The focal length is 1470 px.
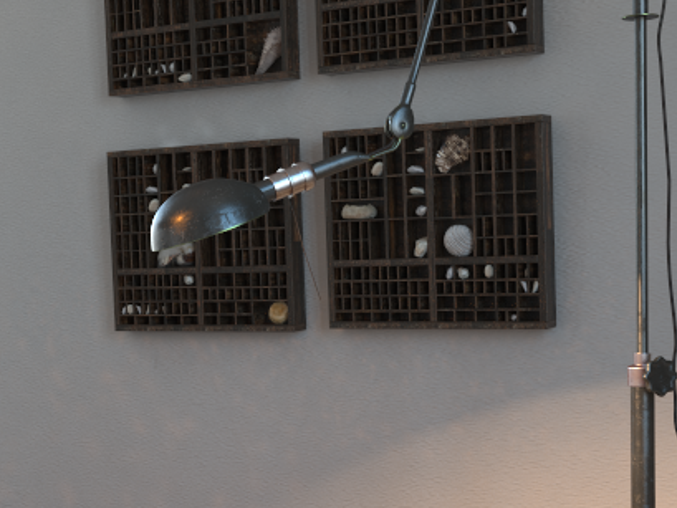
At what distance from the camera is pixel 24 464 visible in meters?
3.54

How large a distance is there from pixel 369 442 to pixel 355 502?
0.44 ft

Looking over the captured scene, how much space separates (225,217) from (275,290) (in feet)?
4.77

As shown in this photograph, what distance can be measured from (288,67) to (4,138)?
0.83 meters

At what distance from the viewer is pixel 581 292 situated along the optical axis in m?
2.95

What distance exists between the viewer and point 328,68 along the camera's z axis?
10.3 feet

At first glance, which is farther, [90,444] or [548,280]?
[90,444]

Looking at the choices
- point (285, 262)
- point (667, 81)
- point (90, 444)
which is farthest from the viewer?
point (90, 444)

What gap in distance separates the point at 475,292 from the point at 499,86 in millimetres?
415

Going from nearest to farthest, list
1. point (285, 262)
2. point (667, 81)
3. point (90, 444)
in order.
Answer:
point (667, 81), point (285, 262), point (90, 444)

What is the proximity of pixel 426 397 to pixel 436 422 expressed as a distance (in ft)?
0.18

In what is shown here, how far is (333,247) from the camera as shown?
10.2ft

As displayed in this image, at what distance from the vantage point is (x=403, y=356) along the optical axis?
311 cm

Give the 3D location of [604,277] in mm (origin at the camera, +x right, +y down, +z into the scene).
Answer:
(509, 47, 2929)

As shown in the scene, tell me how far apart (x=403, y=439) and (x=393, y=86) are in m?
0.74

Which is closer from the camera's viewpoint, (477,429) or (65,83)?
(477,429)

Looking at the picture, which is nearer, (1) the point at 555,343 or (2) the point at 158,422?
(1) the point at 555,343

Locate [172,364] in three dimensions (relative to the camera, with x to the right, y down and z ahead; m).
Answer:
(-0.38, 0.25, 3.35)

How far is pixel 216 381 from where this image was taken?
3.30m

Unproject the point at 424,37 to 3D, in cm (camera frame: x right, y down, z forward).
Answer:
(11, -28, 196)

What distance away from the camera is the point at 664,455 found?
287 cm

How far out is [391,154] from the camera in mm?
3073

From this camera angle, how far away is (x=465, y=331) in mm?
3047
